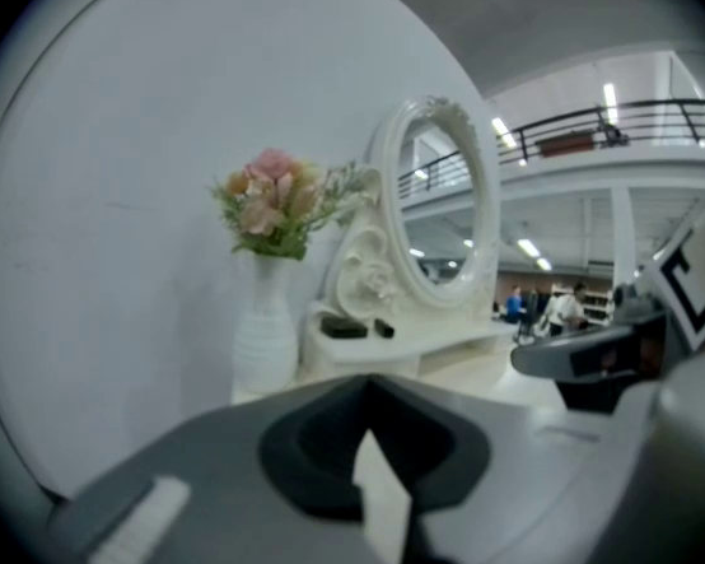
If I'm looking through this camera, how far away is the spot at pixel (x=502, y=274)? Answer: 456 centimetres from the camera.
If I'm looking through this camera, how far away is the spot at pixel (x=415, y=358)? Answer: 31 centimetres from the camera.
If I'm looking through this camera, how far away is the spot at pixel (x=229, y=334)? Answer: 30 centimetres from the camera.
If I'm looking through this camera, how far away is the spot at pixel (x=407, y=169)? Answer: 359 centimetres from the camera.
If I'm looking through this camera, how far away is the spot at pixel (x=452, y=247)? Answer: 370 centimetres from the camera.
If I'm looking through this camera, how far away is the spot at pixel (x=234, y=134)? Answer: 27 centimetres from the camera.
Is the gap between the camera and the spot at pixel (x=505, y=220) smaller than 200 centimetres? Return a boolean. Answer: false
